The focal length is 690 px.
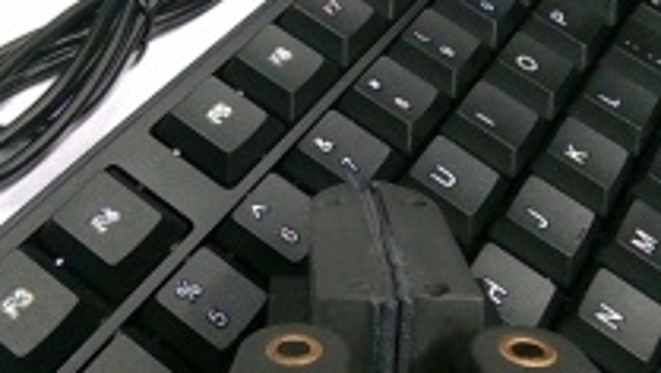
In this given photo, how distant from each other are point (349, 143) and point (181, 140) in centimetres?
3.1

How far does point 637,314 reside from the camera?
0.404 ft

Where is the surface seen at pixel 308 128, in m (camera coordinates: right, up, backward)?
(-0.004, 0.011, -0.135)

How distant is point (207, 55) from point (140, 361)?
6.5 cm

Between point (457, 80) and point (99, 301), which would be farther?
point (457, 80)

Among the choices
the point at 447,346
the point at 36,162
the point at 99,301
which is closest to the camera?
the point at 447,346

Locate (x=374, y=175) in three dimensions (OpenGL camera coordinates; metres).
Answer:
(0.008, 0.002, -0.129)

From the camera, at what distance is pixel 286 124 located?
0.13 m

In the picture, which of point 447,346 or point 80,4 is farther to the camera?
point 80,4

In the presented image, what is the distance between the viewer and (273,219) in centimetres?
11.9

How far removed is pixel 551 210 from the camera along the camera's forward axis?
5.17 inches

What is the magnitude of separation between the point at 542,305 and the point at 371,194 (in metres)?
0.04

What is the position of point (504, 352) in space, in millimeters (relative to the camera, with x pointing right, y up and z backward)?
(17, -17, -70)

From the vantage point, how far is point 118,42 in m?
0.15

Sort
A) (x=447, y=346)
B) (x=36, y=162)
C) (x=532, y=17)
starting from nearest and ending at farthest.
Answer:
(x=447, y=346) < (x=36, y=162) < (x=532, y=17)

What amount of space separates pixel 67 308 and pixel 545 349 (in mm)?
70

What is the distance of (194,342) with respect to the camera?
0.348ft

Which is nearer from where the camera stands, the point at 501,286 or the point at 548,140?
the point at 501,286

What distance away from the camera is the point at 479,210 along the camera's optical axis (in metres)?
0.13

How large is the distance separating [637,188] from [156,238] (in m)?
0.09

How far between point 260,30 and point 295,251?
0.174 feet

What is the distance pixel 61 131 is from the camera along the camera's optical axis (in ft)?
0.45

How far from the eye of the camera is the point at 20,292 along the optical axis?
0.10m
